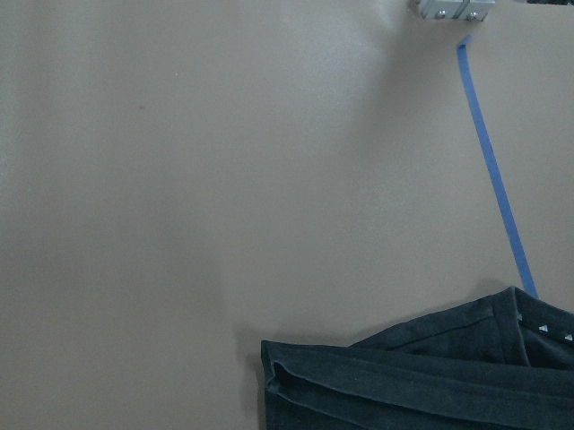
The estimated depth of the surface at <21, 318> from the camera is 10 in.
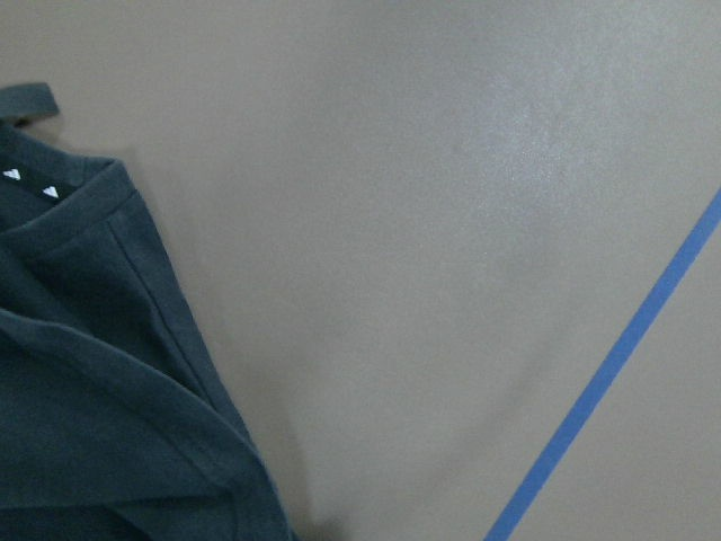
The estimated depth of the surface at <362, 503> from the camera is 10 in.
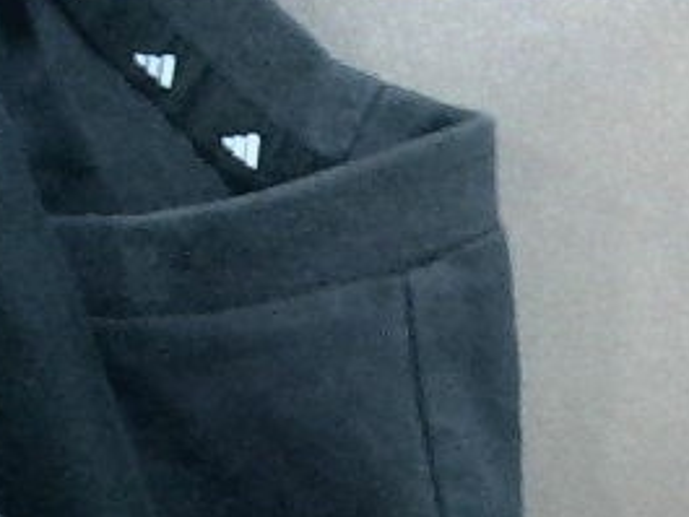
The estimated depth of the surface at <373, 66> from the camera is 7 in.
